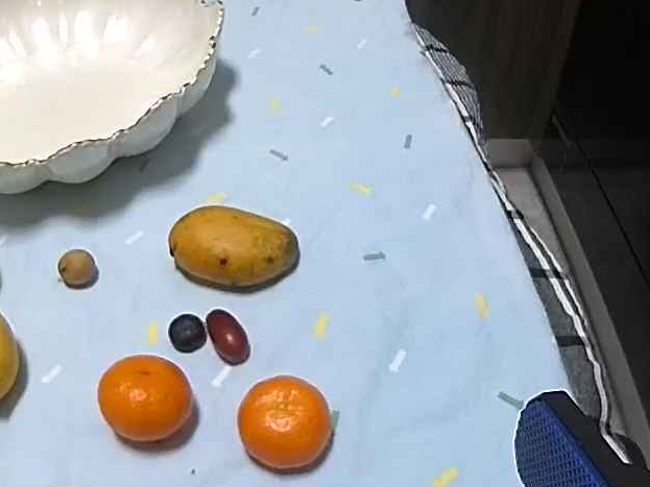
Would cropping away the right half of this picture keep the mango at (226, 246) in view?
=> Yes
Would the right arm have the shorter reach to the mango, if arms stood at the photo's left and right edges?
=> No
